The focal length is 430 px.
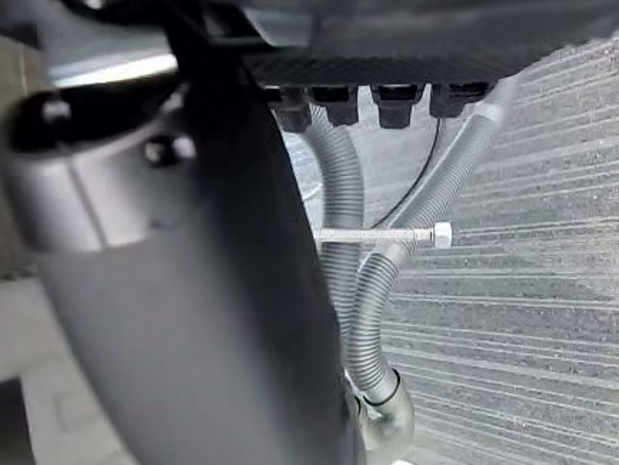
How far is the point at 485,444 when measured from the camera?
2.540 ft

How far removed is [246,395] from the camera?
0.06 m

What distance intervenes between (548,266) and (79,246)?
27.49 inches

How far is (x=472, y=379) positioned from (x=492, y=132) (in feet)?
1.57

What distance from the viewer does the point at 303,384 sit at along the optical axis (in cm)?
6.5

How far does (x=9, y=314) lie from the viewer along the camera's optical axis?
0.428 ft

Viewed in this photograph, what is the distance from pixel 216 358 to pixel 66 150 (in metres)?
0.03

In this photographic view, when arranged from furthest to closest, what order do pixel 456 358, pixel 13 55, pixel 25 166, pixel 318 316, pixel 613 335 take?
pixel 456 358
pixel 613 335
pixel 13 55
pixel 318 316
pixel 25 166

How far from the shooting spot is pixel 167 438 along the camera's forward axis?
59 millimetres

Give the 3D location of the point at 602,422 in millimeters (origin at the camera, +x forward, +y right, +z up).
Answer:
(606, 429, -280)

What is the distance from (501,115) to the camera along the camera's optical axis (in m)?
0.51

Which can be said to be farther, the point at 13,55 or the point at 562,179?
the point at 562,179

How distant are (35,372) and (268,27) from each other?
0.13 m

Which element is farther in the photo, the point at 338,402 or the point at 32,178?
the point at 338,402

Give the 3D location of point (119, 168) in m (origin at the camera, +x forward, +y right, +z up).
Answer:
(0.048, -0.020, 0.007)

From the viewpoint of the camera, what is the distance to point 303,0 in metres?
0.05

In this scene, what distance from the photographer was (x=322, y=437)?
0.07 metres

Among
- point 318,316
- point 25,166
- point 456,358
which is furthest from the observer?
point 456,358

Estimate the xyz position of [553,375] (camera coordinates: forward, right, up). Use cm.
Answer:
(65.3, 38.2, -22.5)

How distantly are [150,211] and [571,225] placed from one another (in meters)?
0.67

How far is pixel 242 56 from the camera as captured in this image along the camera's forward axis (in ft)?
0.21

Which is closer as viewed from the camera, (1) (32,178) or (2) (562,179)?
(1) (32,178)
